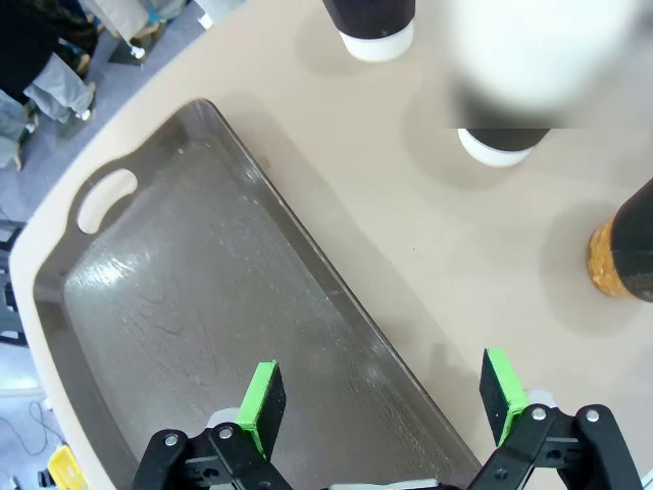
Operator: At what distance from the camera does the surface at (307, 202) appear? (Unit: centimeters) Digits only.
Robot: 27.8
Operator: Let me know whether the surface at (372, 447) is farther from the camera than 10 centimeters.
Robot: Yes.
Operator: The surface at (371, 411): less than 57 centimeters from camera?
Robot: Yes.
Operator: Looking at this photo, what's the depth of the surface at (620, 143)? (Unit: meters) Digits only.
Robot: 0.219
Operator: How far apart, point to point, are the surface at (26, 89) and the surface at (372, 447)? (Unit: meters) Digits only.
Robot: 2.197
